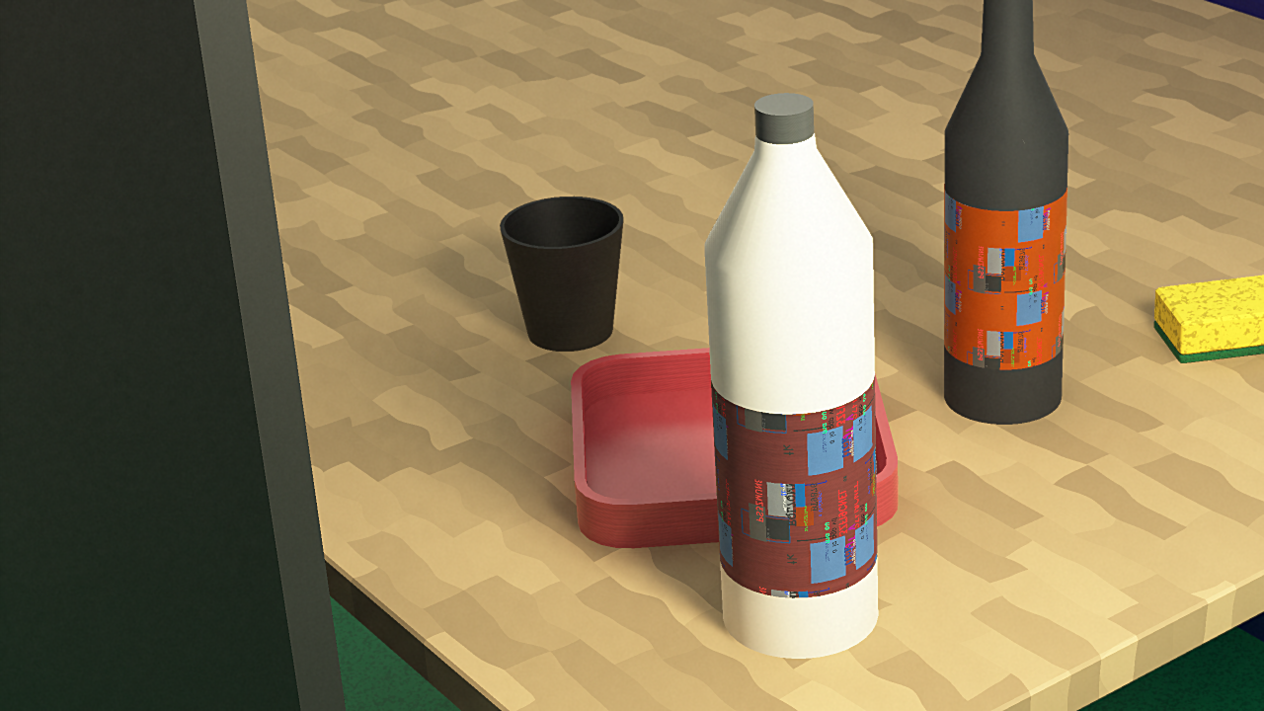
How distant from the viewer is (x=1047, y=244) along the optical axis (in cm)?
150.8

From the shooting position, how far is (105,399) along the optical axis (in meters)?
1.085

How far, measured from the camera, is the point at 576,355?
167.9 centimetres

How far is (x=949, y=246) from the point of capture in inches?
60.23

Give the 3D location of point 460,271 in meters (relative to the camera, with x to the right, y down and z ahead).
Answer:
(-0.127, -0.062, 1.807)

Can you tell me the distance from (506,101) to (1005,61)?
0.715m

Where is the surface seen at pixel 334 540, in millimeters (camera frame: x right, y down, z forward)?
(-181, 113, 1485)

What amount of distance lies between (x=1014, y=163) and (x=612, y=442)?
1.020ft

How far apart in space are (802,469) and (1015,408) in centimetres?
30.7

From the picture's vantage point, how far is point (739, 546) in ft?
4.365

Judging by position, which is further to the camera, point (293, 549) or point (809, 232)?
point (809, 232)

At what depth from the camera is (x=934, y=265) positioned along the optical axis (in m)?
1.769

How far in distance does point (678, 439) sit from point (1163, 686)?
0.979 metres

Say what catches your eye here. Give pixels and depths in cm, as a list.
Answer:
- bottle (793, 397): 127.0 cm

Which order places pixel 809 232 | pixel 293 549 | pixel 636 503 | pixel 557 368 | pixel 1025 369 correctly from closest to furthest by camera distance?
pixel 293 549 < pixel 809 232 < pixel 636 503 < pixel 1025 369 < pixel 557 368

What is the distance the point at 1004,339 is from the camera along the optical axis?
153.1 cm

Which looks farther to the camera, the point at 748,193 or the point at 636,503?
the point at 636,503

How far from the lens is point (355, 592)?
1.445 m
